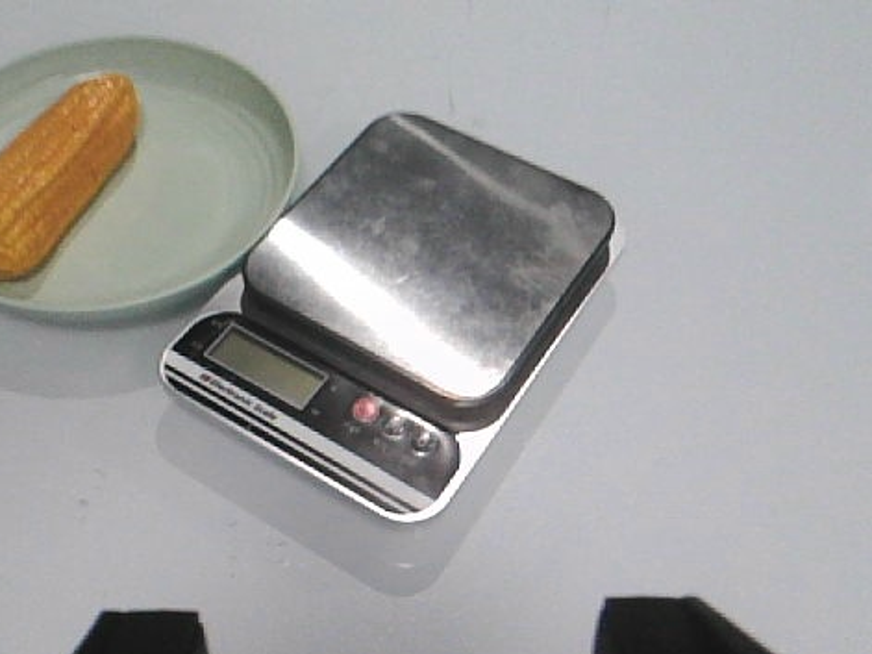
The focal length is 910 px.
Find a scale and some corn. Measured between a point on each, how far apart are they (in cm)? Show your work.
Scale: pixel (382, 328), depth ≈ 39.5 cm
Corn: pixel (21, 204), depth ≈ 42.9 cm
Offset in the image plane ≈ 17.9 cm
Depth offset = 42.9 - 39.5 = 3.4 cm
Total distance = sqrt(offset in the image plane^2 + depth offset^2) = sqrt(17.9^2 + 3.4^2) = 18.2 cm
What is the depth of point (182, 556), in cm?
37.4
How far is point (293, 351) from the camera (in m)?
0.406
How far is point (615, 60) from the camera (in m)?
0.556
